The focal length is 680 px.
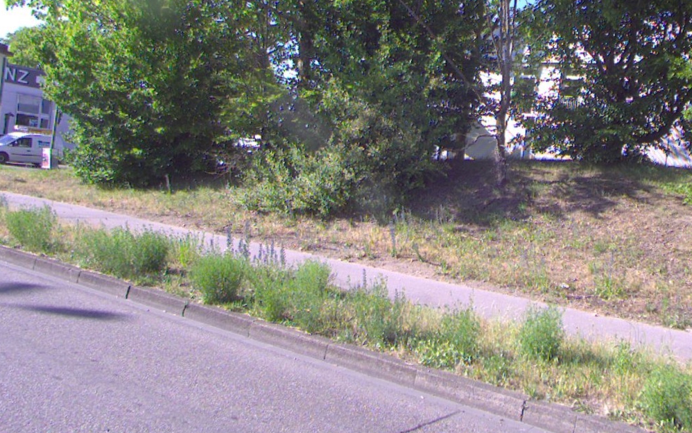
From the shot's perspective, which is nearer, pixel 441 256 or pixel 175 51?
pixel 441 256

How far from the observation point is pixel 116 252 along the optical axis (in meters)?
8.87

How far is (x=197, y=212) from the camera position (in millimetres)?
15530

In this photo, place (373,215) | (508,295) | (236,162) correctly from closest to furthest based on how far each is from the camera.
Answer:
(508,295) < (373,215) < (236,162)

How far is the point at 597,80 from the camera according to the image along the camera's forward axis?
48.4ft

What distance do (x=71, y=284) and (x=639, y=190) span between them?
9.95 meters

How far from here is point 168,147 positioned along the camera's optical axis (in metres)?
18.4

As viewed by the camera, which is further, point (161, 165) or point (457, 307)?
point (161, 165)

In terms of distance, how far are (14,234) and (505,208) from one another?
26.8ft

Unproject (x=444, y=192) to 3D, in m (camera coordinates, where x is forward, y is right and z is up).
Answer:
(14.41, 2.12, 0.49)

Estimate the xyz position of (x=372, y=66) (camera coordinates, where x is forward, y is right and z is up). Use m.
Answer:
(15.34, 0.61, 3.22)

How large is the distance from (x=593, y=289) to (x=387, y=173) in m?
5.59

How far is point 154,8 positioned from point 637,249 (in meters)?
12.7

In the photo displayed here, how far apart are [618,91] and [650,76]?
1928mm

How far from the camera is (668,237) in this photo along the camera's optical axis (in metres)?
10.8

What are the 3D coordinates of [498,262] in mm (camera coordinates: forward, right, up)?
(10364, 2351, -693)

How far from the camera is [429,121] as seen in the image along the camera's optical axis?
49.7ft

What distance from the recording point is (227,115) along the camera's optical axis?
15.8m

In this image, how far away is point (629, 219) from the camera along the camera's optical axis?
38.5 feet

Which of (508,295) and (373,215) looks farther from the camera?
(373,215)

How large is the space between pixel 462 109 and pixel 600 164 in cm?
412

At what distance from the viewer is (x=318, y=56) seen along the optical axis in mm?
17330

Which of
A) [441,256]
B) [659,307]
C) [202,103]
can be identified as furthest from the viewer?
[202,103]
